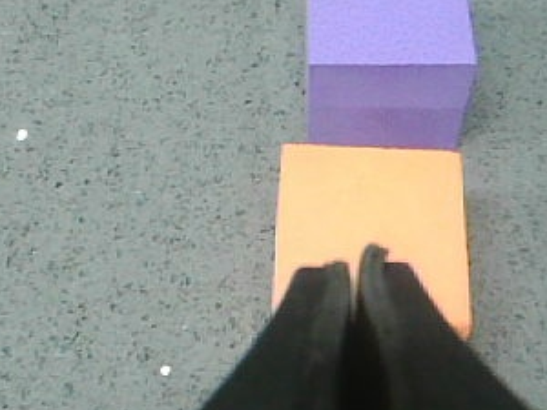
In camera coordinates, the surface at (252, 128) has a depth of 37.5cm.
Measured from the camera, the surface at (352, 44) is 31.8cm away.
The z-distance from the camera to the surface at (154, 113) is 38.1cm.
